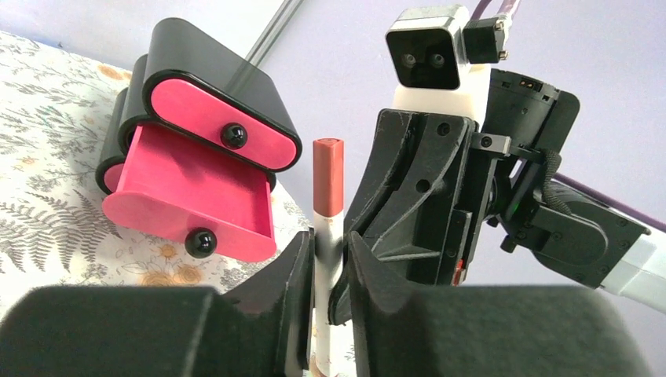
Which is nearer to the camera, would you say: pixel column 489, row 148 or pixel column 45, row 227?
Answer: pixel column 489, row 148
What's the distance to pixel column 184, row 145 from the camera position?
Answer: 17.1 inches
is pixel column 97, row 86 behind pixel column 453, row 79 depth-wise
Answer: yes
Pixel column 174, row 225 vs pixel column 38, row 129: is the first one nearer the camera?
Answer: yes
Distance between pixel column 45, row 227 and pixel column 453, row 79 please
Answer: 15.1 inches
